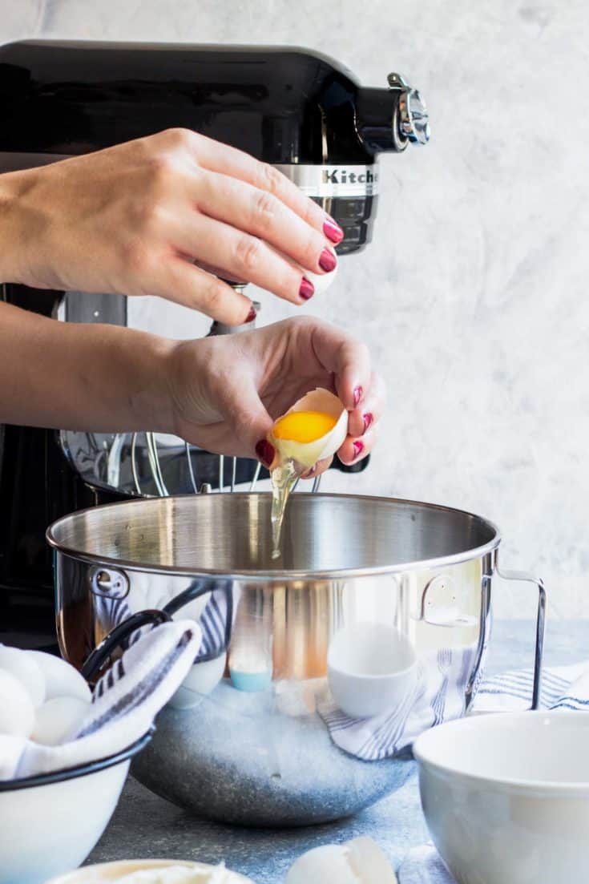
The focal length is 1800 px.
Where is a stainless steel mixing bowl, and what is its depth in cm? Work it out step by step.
Position in the image: (278, 631)
Opposite edges: (62, 642), (543, 617)
Span in the image = √((543 - 62)² + (642 - 617)²) = 482 px
Actual span ≈ 25.5 cm
Depth = focal length × actual span / span in the image = 1800 × 25.5 / 482 = 95.2 cm
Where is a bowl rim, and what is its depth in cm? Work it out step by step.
Position in the image: (275, 573)
Opposite edges: (45, 538), (498, 544)
Span in the image = √((498 - 45)² + (544 - 538)²) = 453 px
Actual span ≈ 23.5 cm
Depth = focal length × actual span / span in the image = 1800 × 23.5 / 453 = 93.4 cm
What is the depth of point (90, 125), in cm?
128.0
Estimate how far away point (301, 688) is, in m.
0.93
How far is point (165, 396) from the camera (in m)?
1.31
